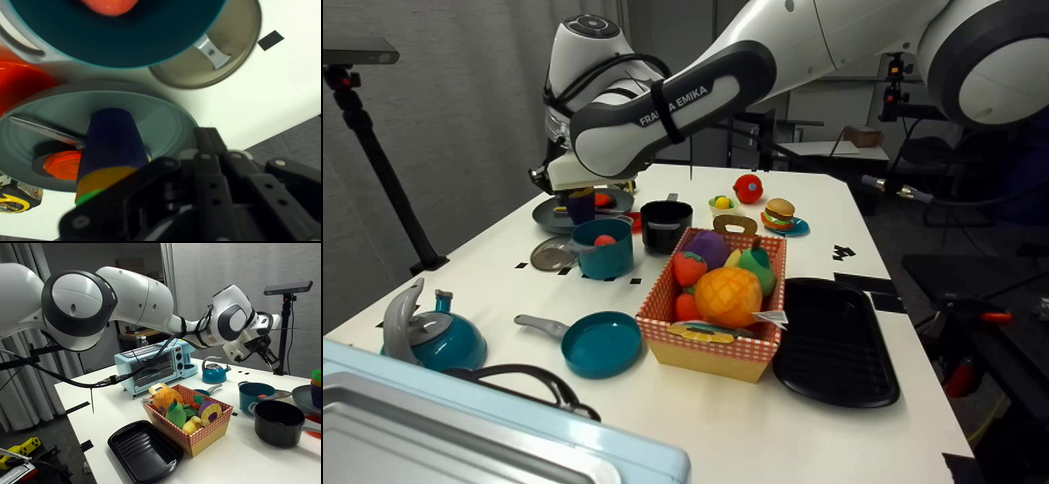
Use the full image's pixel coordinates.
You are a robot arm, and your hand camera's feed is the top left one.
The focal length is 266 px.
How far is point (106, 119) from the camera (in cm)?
28.7
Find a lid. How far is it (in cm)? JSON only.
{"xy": [233, 41], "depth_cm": 26.2}
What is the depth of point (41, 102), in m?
0.278
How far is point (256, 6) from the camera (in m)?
0.235
